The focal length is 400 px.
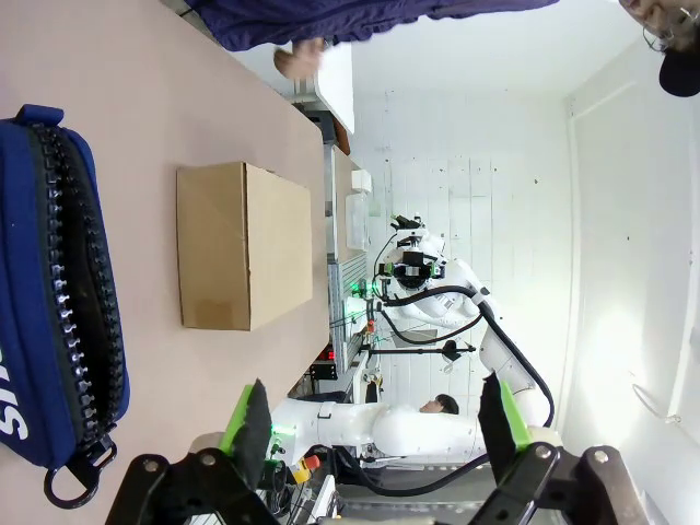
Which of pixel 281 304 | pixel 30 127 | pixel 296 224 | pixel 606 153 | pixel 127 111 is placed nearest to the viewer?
pixel 30 127

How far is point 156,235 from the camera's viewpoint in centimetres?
38.1

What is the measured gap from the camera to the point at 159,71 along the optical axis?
1.183 ft

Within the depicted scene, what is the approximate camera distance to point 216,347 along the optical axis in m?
0.498

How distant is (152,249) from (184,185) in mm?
89

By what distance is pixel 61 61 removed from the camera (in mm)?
227

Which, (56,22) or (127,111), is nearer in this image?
(56,22)

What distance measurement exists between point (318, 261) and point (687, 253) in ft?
6.489

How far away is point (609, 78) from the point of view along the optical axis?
215.5 cm

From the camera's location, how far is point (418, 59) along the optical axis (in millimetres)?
2529

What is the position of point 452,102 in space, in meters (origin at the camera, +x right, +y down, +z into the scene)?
(0.872, -1.427, 3.124)

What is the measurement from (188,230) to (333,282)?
5.048 ft

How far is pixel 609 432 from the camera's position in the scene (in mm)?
2382

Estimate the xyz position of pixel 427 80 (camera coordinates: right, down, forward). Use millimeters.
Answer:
(612, -1506, 2890)

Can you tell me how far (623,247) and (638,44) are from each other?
1400 mm

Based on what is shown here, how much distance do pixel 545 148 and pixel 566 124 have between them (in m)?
0.311

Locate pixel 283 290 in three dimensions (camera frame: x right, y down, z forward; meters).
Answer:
(-0.087, 0.028, 0.508)

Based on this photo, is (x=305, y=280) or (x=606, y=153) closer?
(x=305, y=280)

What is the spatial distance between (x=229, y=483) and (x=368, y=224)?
2.342 meters

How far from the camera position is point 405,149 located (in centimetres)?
328.5

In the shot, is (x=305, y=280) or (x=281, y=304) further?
(x=305, y=280)

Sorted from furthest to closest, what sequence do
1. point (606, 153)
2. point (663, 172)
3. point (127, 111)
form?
point (606, 153) → point (663, 172) → point (127, 111)

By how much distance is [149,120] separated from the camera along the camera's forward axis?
0.356m
